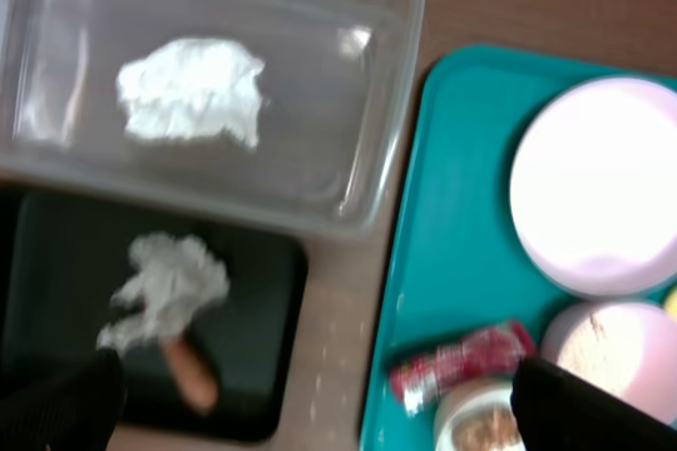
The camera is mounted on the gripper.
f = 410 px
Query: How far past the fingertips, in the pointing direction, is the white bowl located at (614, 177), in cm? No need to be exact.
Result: Still 28 cm.
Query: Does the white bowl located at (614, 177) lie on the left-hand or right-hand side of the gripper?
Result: From what I can see, right.
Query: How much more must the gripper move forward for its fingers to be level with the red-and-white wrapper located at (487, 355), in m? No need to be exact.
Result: About 0.19 m.
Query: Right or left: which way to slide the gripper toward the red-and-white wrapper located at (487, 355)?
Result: Confirmed: right.
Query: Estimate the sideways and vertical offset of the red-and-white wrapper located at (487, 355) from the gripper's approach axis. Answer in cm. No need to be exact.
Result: Shift 14 cm to the right and 18 cm down.
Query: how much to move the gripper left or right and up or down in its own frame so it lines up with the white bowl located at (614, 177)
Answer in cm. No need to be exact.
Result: In the gripper frame, pointing the fingers straight at the white bowl located at (614, 177) calls for a shift of 27 cm to the right and 5 cm down.
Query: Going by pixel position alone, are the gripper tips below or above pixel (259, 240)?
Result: In the shot, the gripper tips are below pixel (259, 240).
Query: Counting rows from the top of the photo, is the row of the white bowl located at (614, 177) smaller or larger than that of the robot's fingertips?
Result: The row number is smaller for the white bowl located at (614, 177).
